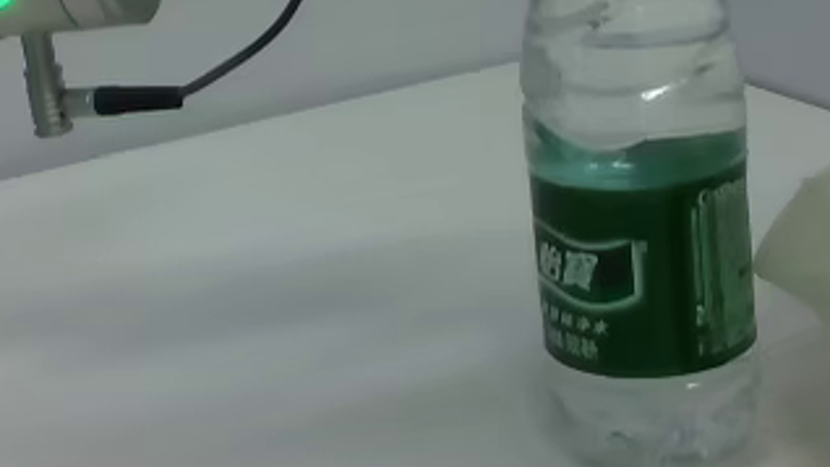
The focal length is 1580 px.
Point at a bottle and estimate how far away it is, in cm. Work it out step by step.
Position in the image: (632, 76)
Edges: (534, 205), (745, 194)
Span in the image = √((745 - 534)² + (205 - 194)²) = 211 px
Physical span ≈ 5.4 cm
Depth = focal length × physical span / span in the image = 1580 × 5.4 / 211 = 40.4 cm
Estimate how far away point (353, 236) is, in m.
0.626
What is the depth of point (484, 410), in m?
0.469
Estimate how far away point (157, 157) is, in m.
0.761
